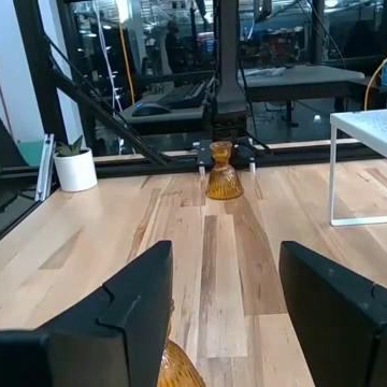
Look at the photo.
Pixel (274, 226) or the amber cup at (179, 368): which one is farther away from the camera?
Pixel (274, 226)
What's the distance to pixel (2, 20) from the camera position? (in mm)
3427 millimeters
Quick sanity check: pixel (275, 39) more than 2100 millimeters out from the camera?
Yes
The amber cup at (179, 368) is how far from pixel (157, 175)? (in mm)
543 millimeters
Which one is closer to the lens, pixel (75, 136) or pixel (252, 354), in this image?
Pixel (252, 354)
